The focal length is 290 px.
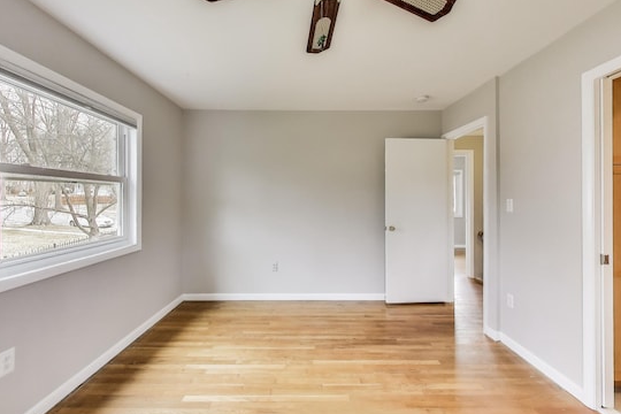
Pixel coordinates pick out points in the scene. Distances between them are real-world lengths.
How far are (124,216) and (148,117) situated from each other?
3.23 feet

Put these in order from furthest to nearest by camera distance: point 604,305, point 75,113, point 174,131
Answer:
point 174,131, point 75,113, point 604,305

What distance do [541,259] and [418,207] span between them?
4.79ft

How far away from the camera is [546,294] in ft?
6.88

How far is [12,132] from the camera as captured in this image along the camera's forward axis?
1601mm

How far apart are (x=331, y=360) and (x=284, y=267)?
150cm

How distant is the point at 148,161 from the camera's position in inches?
114

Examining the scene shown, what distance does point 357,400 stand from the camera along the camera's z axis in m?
1.82

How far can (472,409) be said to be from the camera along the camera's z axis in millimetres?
1753

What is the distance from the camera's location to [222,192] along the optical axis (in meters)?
3.61

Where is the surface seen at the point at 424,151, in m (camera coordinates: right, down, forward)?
(1.36, -0.66, 3.48)

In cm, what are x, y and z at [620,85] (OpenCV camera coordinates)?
(194, -76, 184)

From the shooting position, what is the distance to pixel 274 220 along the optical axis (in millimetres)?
3618

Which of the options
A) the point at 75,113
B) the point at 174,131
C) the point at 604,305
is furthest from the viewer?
the point at 174,131

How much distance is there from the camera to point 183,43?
203 centimetres

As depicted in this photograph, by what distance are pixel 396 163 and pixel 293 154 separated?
124cm

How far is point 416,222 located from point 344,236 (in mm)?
880

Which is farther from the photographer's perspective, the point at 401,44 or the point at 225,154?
the point at 225,154

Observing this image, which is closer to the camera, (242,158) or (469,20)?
(469,20)

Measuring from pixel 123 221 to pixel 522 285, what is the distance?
341cm

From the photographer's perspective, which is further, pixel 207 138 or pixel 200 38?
pixel 207 138

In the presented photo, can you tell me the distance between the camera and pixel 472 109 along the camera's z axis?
2.96 m

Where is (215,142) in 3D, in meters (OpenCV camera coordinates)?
(-1.17, -0.80, 3.59)
